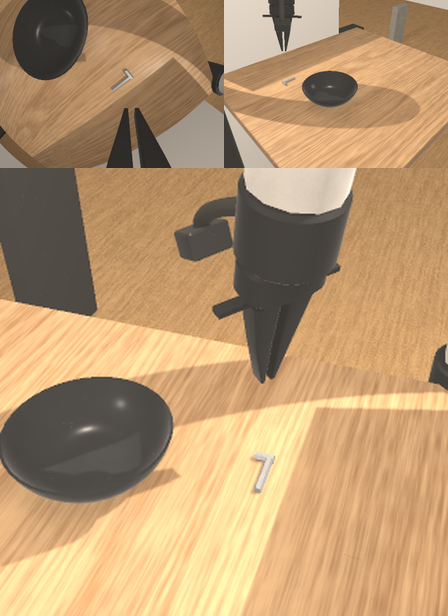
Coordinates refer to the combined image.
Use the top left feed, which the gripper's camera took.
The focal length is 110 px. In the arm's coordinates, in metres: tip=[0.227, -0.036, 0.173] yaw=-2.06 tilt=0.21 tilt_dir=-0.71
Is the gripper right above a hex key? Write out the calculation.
Hex key: at (123, 81)
Going straight down, the gripper lands at: (122, 78)
Offset right in the picture ~ 0.002 m
Offset up in the picture ~ -0.004 m
Picture right, in the arm's axes = (cos(yaw), sin(yaw)) = (cos(-2.06), sin(-2.06)) = (-0.470, -0.883)
Picture up, in the arm's axes = (-sin(yaw), cos(yaw)) = (0.883, -0.470)
Move = offset right * picture right + offset up * picture up = 0.002 * (-0.470, -0.883) + (-0.004) * (0.883, -0.470) = (-0.004, 0.000) m
Target = tip + move = (0.227, -0.036) + (-0.004, 0.000) = (0.223, -0.036) m
Length of the move = sqrt((-0.004)**2 + 0.000**2) = 0.004 m
Lined up (within 0.02 m)? 0.004 < 0.02, so yes
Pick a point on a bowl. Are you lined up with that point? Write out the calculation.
Bowl: at (50, 32)
Going straight down, the gripper lands at: (122, 78)
Offset right in the picture ~ -0.145 m
Offset up in the picture ~ 0.098 m
Picture right, in the arm's axes = (cos(yaw), sin(yaw)) = (cos(-2.06), sin(-2.06)) = (-0.470, -0.883)
Picture up, in the arm's axes = (-sin(yaw), cos(yaw)) = (0.883, -0.470)
Move = offset right * picture right + offset up * picture up = -0.145 * (-0.470, -0.883) + 0.098 * (0.883, -0.470) = (0.155, 0.082) m
Target = tip + move = (0.227, -0.036) + (0.155, 0.082) = (0.382, 0.046) m
Length of the move = sqrt(0.155**2 + 0.082**2) = 0.175 m
Lined up (within 0.02 m)? 0.175 >= 0.02, so no
